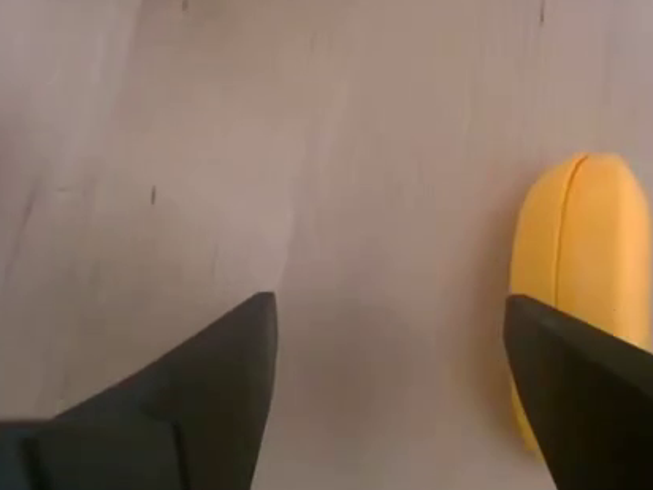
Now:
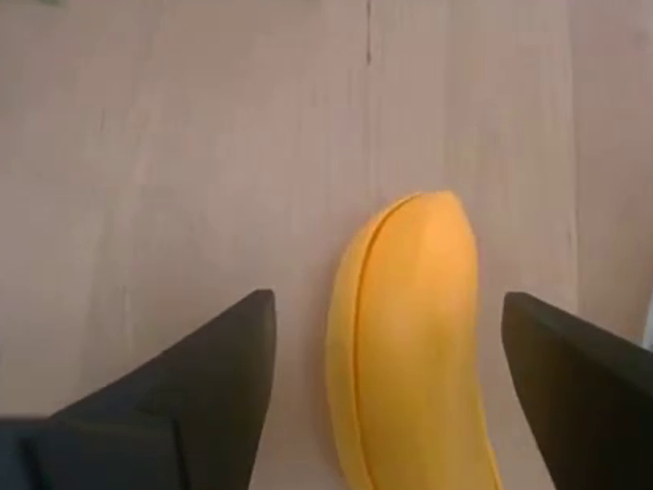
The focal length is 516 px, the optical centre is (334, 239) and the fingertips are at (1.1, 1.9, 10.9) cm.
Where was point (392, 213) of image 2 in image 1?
[576, 169]
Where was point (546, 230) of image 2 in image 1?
out of view
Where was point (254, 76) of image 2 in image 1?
[443, 21]
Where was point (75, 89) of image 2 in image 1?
[288, 7]
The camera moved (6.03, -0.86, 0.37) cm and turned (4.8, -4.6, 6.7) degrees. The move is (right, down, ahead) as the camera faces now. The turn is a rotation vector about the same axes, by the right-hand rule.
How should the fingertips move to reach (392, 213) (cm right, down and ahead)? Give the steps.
Match in image 1: (576, 169)
Lens distortion: small
With the camera's turn undone = (576, 169) rotated by (-4.8, 4.6, -6.7) degrees = (618, 180)
Disparity in x = 618 - 392 = 226 px
Pixels from centre = 618 - 334 = 284 px
Depth = (focal length * move right - pixels from centre * move ahead) / disparity = (516 * 6.03 - 284 * 0.37) / 226 = (3111.48 - 105.08) / 226 = 3006.4 / 226 = 13.3 cm
Right of the camera = (x - centre x) * depth / focal length = (392 - 334) * 13.3 / 516 = 1.5 cm
Down from the camera = (y - centre y) * depth / focal length = (213 - 239) * 13.3 / 516 = -0.7 cm
Offset = (right, down, depth) - fingertips = (1.5, -0.7, 13.3) - (1.1, 1.9, 10.9) = (0.4, -2.6, 2.4) cm
Would closing now pinch that exact spot? no
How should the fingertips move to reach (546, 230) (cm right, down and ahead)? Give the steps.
Match in image 1: out of view, so can't triangulate
Depth ≈ 16.3 cm
Right of the camera = (x - centre x) * depth / focal length = (546 - 334) * 16.3 / 516 = 6.7 cm
Down from the camera = (y - centre y) * depth / focal length = (230 - 239) * 16.3 / 516 = -0.3 cm
Offset = (right, down, depth) - fingertips = (6.7, -0.3, 16.3) - (1.1, 1.9, 10.9) = (5.6, -2.2, 5.4) cm
Would closing now pinch that exact spot? no
